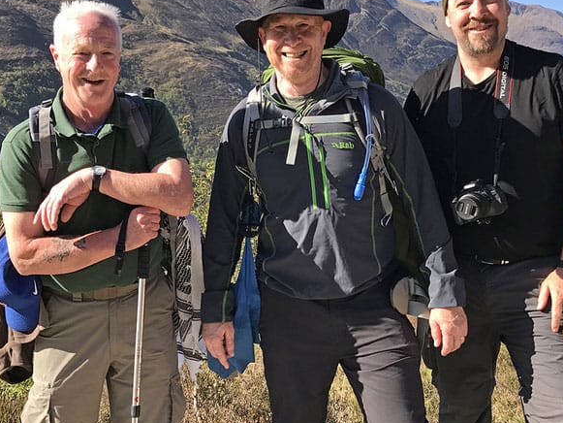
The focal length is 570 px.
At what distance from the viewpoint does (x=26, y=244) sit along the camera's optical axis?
2.40 metres

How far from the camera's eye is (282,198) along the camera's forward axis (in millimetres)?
2656

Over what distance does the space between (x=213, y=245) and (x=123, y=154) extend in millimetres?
616

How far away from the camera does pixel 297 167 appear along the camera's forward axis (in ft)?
8.52

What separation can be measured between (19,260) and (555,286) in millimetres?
2354

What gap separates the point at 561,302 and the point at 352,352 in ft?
3.18

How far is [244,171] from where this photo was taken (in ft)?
9.04

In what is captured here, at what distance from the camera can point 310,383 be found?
2.67 meters

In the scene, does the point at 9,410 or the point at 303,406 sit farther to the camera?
the point at 9,410

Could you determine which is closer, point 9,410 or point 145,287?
point 145,287

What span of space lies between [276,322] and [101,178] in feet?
3.41

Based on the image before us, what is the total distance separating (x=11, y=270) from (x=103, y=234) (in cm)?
44

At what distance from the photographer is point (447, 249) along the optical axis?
258 centimetres

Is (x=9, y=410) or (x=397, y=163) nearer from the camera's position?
(x=397, y=163)

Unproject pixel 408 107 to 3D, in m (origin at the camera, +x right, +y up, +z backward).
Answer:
(0.68, 0.56, -3.01)

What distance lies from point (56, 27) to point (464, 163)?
1974 mm

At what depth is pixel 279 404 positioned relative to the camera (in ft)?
8.94

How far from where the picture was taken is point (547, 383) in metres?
2.61

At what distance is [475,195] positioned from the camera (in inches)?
101

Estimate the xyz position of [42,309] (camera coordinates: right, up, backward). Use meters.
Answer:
(-1.08, -0.44, -2.60)

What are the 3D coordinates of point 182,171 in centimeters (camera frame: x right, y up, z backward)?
(-45, 18, -257)
